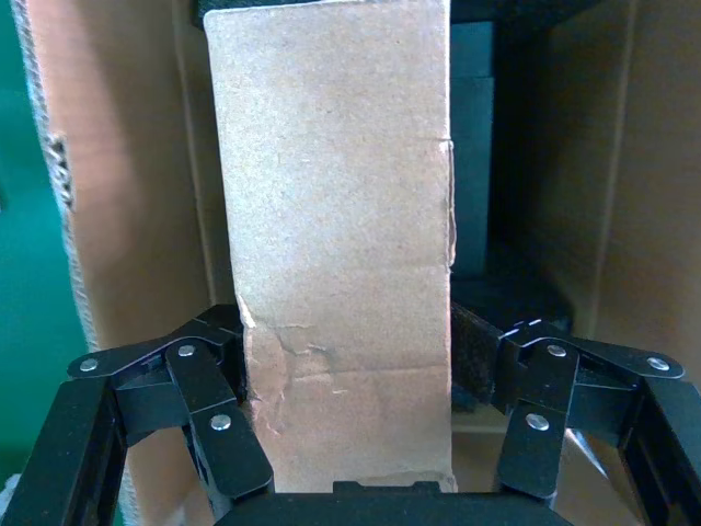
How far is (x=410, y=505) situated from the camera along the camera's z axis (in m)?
0.073

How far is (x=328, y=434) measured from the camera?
0.440ft

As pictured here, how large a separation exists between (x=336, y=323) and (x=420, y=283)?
0.96 inches

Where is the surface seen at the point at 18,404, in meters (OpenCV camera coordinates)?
(-0.766, 0.327, 1.041)

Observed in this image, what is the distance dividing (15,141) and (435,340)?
0.923 meters

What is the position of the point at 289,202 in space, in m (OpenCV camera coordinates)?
(-0.015, -0.015, 0.120)

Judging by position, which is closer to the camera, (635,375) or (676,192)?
(635,375)

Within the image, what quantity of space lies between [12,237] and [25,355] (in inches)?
11.06

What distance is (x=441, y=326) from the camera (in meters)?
0.129

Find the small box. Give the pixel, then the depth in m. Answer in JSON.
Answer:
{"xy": [337, 196], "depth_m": 0.120}

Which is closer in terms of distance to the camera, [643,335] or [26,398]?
[643,335]

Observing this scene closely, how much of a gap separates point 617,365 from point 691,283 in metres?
0.181

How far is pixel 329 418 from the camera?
133 millimetres

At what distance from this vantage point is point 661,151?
0.270 metres

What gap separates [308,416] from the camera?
133 millimetres

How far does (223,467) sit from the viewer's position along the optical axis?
0.263ft

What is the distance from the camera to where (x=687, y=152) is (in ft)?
0.823

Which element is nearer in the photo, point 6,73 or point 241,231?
point 241,231
